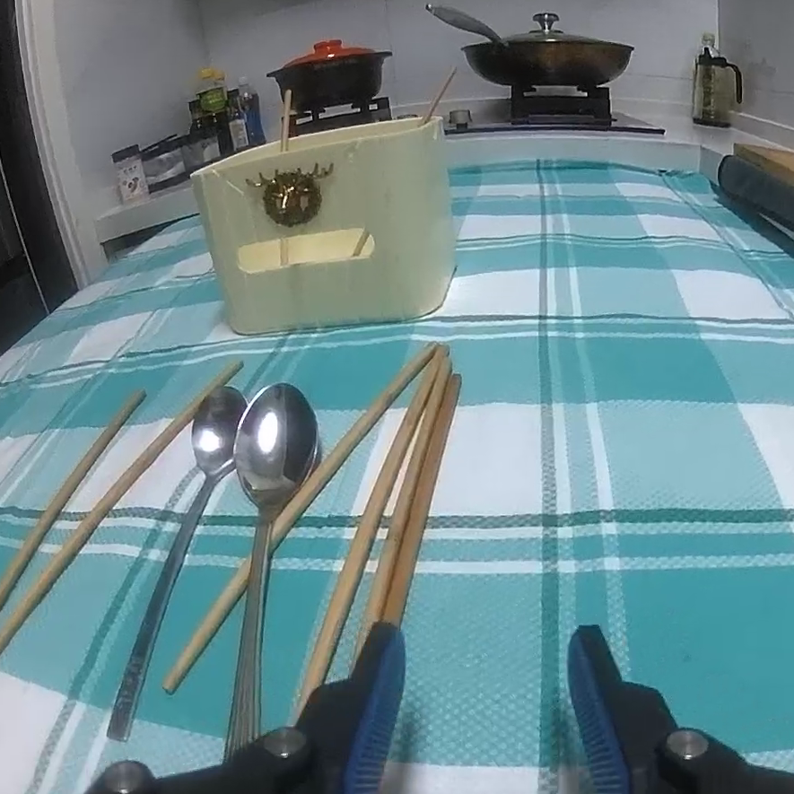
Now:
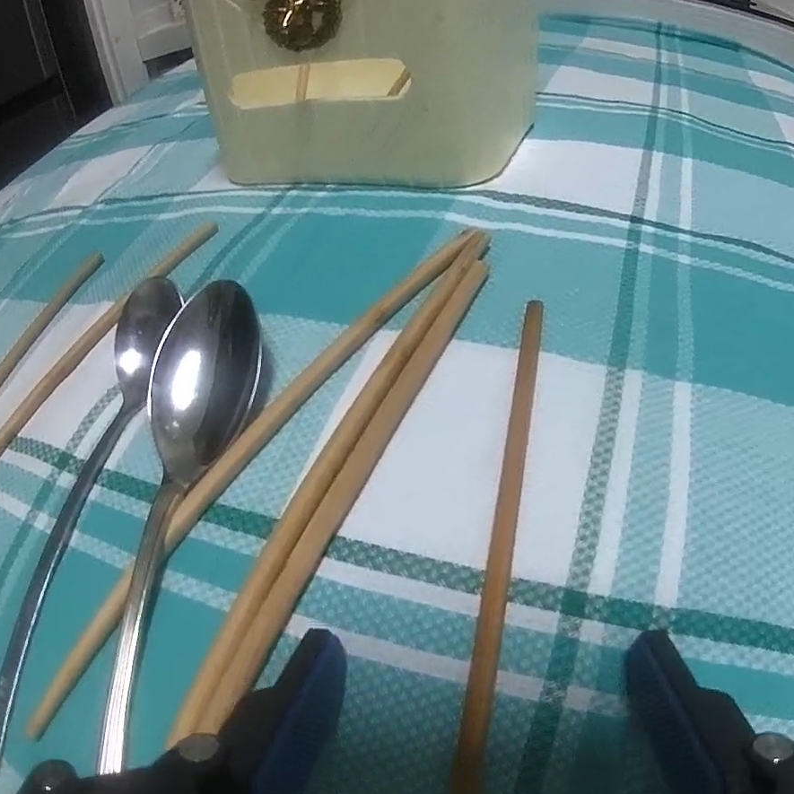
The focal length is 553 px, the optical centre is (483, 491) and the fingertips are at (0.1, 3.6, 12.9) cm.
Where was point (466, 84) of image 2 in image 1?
[411, 242]
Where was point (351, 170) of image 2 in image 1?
[335, 314]
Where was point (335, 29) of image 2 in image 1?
[317, 208]
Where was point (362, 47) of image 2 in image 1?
[337, 221]
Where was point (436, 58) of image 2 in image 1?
[389, 225]
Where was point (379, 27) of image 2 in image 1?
[347, 205]
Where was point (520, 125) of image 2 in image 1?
[449, 267]
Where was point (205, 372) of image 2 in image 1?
[282, 431]
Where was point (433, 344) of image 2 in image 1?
[432, 408]
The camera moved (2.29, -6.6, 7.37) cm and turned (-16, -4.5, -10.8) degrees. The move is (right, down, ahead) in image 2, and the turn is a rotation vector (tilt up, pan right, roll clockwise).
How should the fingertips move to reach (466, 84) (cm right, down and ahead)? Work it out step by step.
In image 1: (411, 242)
Lens distortion: too large to triangulate
Depth by eye ~ 18.5 cm
Right of the camera ~ -0.7 cm
Down from the camera ~ -17.0 cm
From the fingertips = (right, down, depth) - fingertips = (-0.7, -17.0, 18.5) - (0.1, 3.6, 12.9) = (-0.8, -20.6, 5.6) cm
Would closing now pinch that exact spot? no
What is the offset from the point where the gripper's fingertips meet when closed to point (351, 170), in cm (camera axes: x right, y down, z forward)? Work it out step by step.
In image 1: (335, 314)
Lens distortion: too large to triangulate
Depth by eye ~ 22.7 cm
Right of the camera ~ -6.3 cm
Down from the camera ~ -15.4 cm
From the fingertips = (right, down, depth) - fingertips = (-6.3, -15.4, 22.7) - (0.1, 3.6, 12.9) = (-6.4, -19.0, 9.8) cm
Would closing now pinch that exact spot? no
